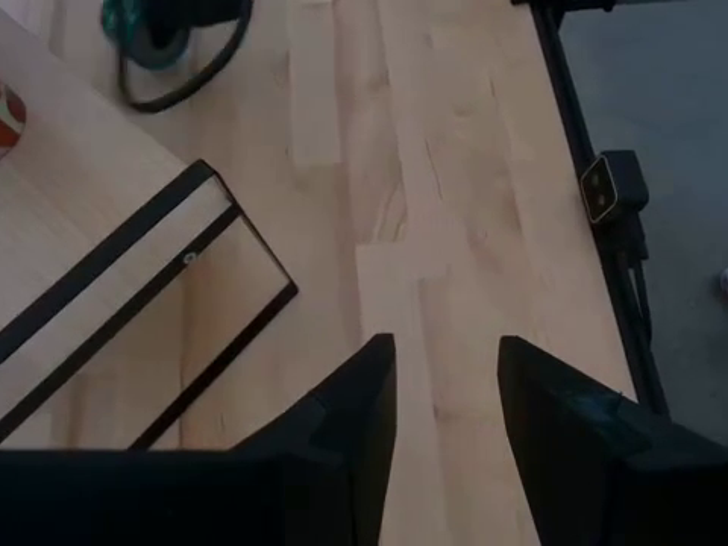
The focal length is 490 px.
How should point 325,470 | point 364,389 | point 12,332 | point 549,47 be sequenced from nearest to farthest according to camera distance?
point 325,470, point 364,389, point 12,332, point 549,47

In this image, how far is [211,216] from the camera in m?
0.242

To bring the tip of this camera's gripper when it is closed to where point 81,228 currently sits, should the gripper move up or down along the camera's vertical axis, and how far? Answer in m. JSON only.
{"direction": "up", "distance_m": 0.042}

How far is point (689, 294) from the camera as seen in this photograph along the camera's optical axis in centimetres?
120.9

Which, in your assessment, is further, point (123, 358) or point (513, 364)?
point (123, 358)

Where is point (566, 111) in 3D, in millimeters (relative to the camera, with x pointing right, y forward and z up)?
(183, 429, 146)

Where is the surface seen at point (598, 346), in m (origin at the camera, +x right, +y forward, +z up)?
(0.177, 0.355, -0.056)

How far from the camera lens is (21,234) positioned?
9.91 inches

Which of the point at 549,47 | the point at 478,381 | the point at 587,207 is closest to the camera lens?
the point at 478,381

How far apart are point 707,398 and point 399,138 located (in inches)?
45.08

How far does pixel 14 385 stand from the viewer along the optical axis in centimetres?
20.8

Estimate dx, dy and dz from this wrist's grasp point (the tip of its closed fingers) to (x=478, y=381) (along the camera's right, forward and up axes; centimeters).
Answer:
(6.4, 24.5, -5.9)

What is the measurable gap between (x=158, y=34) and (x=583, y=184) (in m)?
0.376

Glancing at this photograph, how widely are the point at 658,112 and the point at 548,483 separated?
1.669m

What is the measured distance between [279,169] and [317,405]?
37.8cm

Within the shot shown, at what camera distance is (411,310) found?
1.235 feet

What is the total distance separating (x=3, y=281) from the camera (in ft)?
0.796

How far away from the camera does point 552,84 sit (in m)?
0.442

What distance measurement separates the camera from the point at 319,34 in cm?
48.0

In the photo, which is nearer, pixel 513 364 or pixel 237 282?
pixel 513 364

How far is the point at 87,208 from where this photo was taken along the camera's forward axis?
10.04 inches

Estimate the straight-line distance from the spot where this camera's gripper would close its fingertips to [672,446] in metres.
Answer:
0.054

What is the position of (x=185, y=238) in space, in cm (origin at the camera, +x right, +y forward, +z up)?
(-8.2, 23.7, 1.6)

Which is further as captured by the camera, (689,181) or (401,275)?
(689,181)

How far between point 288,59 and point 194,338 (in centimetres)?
27.2

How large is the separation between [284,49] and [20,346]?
0.371 m

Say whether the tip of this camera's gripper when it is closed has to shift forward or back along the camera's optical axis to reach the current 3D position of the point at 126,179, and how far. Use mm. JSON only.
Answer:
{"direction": "forward", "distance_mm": 152}
